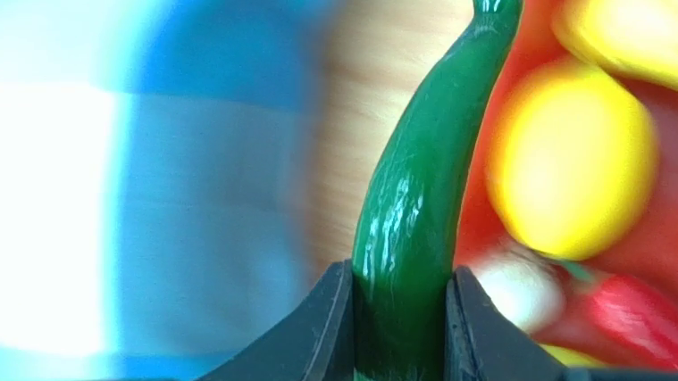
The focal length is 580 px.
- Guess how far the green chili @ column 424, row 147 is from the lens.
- 4.7 inches
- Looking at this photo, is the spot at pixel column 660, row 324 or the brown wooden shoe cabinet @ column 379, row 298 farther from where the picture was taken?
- The camera can't see the brown wooden shoe cabinet from here.
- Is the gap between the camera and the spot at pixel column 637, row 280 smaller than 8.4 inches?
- no
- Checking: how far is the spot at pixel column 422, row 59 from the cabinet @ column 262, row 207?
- I'd need a view that shows the cabinet, and this one doesn't.
